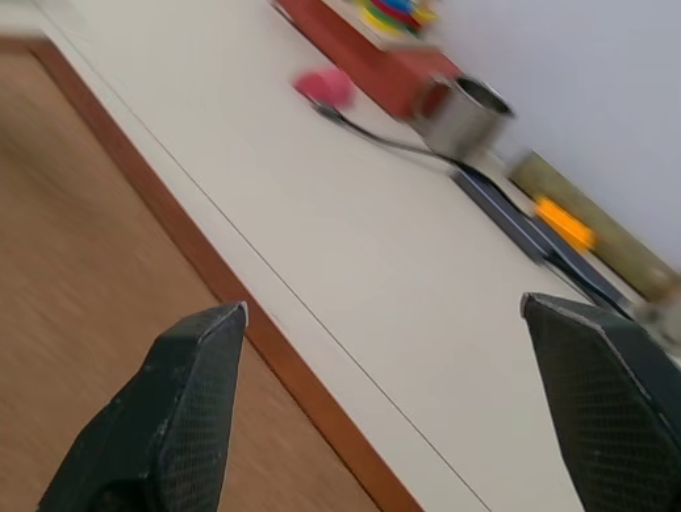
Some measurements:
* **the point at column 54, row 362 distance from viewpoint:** 20 cm
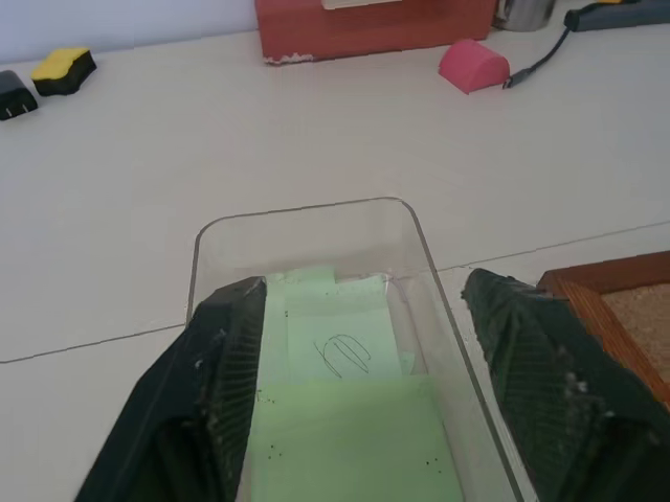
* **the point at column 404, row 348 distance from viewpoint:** 22 cm
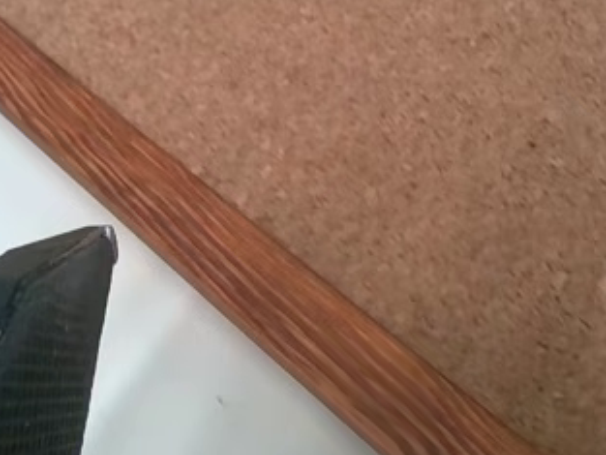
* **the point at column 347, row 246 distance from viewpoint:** 17 cm
